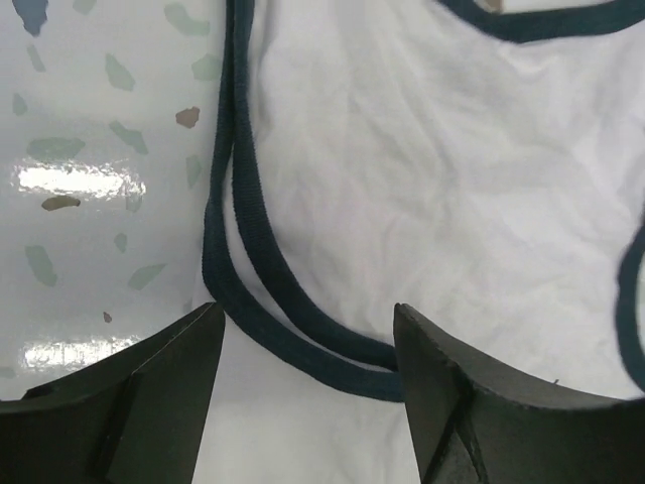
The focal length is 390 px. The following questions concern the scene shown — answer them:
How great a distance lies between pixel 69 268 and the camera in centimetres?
17.0

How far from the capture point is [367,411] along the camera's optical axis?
0.23 meters

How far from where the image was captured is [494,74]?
217mm

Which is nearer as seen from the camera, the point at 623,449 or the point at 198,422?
the point at 623,449

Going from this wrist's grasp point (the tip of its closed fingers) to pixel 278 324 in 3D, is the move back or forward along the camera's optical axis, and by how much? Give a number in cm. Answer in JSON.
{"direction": "forward", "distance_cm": 5.0}

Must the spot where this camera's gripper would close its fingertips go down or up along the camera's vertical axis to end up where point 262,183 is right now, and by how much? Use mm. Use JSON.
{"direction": "up", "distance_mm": 54}

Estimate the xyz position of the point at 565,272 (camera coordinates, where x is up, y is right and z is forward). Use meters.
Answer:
(-0.018, 0.155, 0.254)

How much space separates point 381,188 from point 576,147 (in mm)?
134

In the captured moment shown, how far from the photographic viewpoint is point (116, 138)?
168 millimetres

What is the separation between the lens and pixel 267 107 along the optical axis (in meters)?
0.18

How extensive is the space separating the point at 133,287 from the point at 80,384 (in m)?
0.11

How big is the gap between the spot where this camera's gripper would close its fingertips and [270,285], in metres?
0.05

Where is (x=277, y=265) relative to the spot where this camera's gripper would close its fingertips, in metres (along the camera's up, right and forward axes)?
(0.014, -0.017, 0.047)

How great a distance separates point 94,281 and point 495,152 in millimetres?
218

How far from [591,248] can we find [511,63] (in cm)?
13.2

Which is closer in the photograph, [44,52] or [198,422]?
[198,422]

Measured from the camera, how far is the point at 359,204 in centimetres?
20.5

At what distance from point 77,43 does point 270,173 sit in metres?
0.09

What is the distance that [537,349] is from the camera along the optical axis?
10.11 inches

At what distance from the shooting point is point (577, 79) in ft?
0.77

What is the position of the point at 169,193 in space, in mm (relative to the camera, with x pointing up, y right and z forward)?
(24, -72, 178)

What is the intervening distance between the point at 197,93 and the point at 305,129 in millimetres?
52

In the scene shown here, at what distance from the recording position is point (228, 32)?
0.573ft

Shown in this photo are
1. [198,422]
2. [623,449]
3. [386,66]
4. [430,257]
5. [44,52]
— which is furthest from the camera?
[430,257]

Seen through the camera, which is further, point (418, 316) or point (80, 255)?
point (80, 255)

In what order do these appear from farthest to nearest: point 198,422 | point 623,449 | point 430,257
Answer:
point 430,257 → point 198,422 → point 623,449

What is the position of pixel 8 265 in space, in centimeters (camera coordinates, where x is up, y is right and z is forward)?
(-0.9, -13.5, 16.3)
